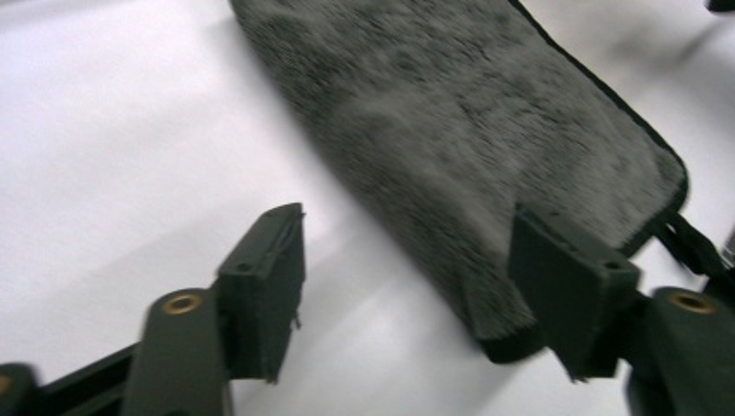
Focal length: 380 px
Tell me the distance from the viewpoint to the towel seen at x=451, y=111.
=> approximately 6.4 inches
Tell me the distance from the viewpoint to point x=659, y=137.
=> approximately 7.1 inches
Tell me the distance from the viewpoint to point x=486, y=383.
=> approximately 5.1 inches
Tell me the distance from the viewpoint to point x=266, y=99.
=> approximately 6.4 inches
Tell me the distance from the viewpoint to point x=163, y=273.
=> approximately 4.8 inches
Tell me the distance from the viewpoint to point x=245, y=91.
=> approximately 6.4 inches
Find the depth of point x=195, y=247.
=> approximately 5.0 inches
